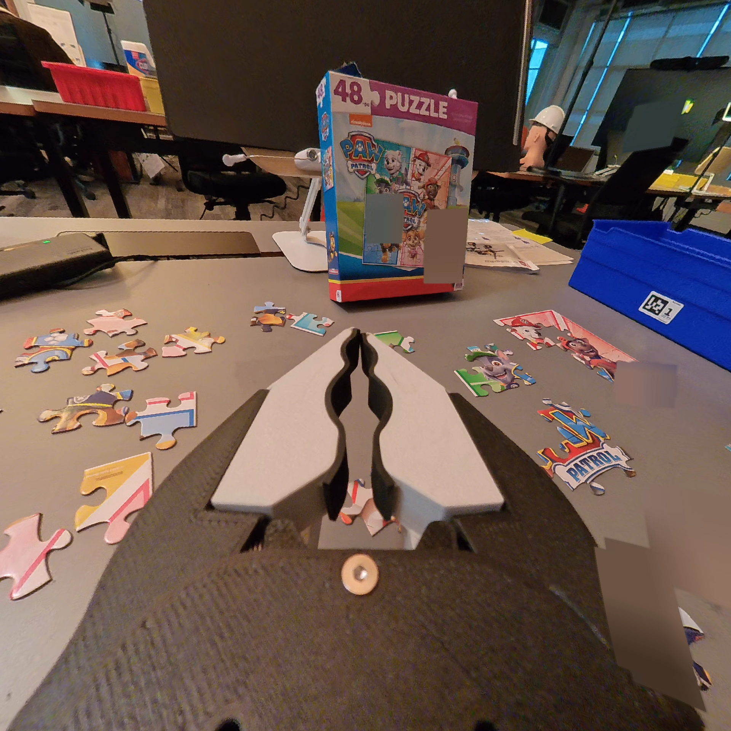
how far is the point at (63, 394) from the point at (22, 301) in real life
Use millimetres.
roughly 161 millimetres
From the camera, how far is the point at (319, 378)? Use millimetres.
roughly 102 millimetres
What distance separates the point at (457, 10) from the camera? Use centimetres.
roughly 37.1 centimetres
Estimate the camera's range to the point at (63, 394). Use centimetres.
roughly 22.3 centimetres
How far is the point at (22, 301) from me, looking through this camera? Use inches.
roughly 11.8 inches
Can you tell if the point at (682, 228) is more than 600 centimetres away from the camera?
nope
